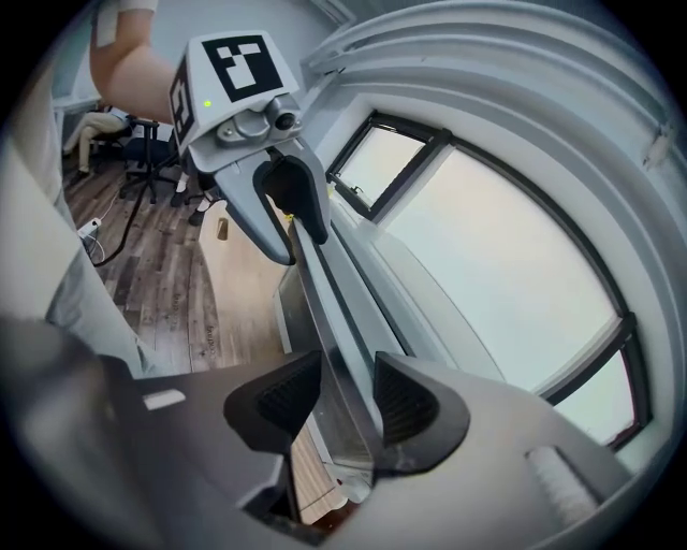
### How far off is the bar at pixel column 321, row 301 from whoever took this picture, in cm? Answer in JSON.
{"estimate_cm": 12.8}

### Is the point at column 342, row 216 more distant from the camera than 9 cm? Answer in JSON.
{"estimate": true}

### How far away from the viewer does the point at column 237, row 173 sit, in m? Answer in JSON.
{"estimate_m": 0.096}

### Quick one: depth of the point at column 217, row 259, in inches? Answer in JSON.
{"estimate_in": 13.3}

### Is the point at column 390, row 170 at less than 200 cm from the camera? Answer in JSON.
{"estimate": true}

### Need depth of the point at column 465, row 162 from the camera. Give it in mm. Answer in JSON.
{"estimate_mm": 836}

